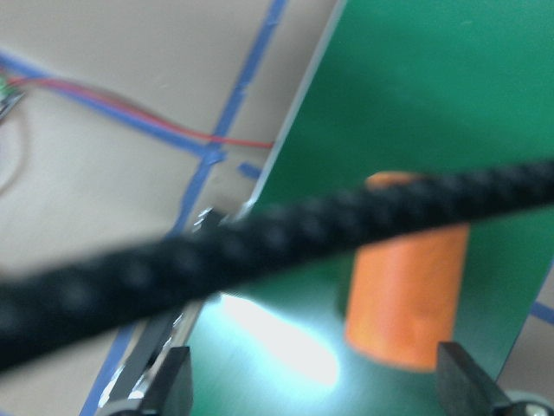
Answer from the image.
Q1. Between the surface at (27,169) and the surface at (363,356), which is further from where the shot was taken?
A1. The farther one is the surface at (27,169).

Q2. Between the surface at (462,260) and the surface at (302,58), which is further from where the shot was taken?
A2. The farther one is the surface at (302,58).

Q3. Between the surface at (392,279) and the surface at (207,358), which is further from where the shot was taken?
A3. The farther one is the surface at (207,358).

